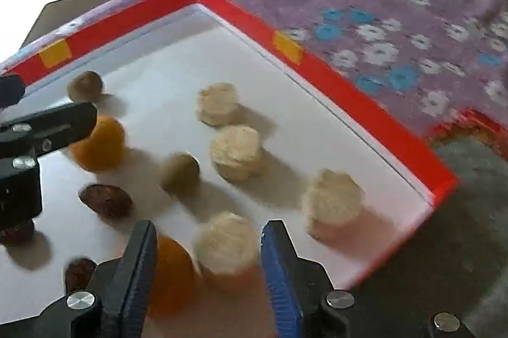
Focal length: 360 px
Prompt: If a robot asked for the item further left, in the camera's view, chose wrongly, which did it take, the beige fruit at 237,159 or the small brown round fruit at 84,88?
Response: the beige fruit

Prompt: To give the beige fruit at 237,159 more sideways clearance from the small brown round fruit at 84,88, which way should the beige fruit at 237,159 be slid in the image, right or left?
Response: right

